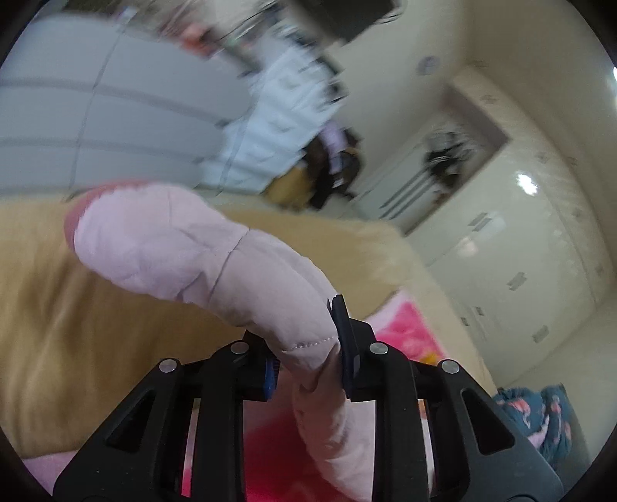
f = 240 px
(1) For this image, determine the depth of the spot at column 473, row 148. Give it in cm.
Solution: Its depth is about 239.0 cm.
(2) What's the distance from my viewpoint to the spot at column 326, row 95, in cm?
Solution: The depth is 105.2 cm.
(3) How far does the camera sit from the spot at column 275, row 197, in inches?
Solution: Roughly 60.6 in.
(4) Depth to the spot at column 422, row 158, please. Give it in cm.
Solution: About 282.1 cm.
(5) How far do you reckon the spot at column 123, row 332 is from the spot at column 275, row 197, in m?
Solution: Somewhere around 1.435 m.
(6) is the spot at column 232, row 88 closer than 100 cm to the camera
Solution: yes
